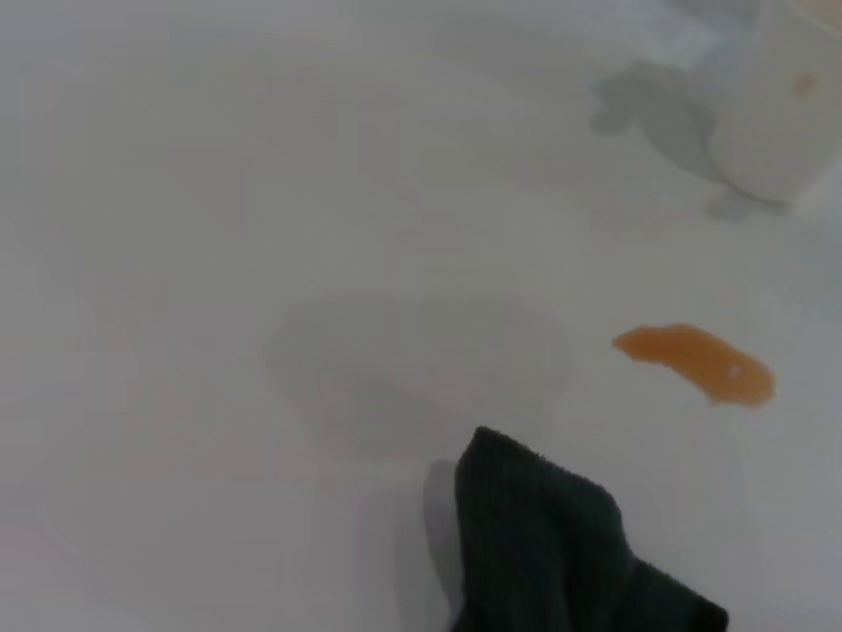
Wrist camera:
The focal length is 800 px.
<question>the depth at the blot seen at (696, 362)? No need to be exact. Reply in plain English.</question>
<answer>Close to 291 mm.</answer>
